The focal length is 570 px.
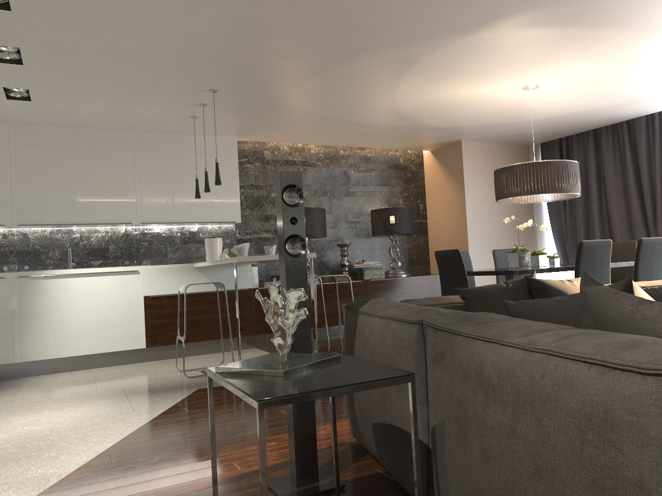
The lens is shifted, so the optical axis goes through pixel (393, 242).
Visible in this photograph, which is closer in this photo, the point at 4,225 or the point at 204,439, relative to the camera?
the point at 204,439

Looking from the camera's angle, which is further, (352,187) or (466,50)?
(352,187)

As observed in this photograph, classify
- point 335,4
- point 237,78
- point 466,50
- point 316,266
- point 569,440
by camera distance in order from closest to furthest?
point 569,440, point 335,4, point 466,50, point 237,78, point 316,266

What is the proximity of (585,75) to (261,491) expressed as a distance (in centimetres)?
490

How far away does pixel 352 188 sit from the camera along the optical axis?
7944 mm

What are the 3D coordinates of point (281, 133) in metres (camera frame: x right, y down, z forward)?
(-1.33, -1.30, 6.78)

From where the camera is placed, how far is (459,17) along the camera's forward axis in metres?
3.83

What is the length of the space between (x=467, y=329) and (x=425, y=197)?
22.8ft

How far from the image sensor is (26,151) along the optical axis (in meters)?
5.76

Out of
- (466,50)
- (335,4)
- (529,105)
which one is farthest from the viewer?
(529,105)

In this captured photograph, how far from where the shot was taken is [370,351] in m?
2.36

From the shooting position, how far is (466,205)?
7691 millimetres

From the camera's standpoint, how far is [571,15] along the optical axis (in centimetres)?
389

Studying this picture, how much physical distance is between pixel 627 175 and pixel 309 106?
427cm

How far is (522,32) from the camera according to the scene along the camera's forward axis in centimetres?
415

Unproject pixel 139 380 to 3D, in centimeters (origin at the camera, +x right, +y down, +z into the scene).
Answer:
(-216, 118, 485)

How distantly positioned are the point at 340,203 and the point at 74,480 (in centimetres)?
559

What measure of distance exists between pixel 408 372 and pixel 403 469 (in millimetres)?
631

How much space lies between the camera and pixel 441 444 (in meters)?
1.67

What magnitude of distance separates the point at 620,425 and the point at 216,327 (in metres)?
5.76

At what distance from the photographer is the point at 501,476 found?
1328mm

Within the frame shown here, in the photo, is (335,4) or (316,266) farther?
(316,266)

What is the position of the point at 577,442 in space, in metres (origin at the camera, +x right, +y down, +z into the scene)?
(0.36, 0.39, 1.10)
